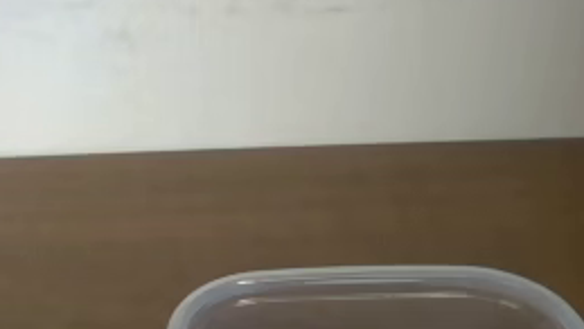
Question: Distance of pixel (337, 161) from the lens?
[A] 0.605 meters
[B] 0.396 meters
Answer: A

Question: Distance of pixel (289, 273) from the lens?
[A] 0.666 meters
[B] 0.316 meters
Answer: B

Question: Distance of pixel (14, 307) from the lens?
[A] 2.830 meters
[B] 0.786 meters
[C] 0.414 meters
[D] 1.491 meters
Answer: C

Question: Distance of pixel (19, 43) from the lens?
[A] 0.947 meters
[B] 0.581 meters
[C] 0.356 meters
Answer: B

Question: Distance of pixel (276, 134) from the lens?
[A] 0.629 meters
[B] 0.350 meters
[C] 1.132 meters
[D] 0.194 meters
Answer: A

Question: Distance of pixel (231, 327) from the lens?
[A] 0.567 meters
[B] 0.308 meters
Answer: B

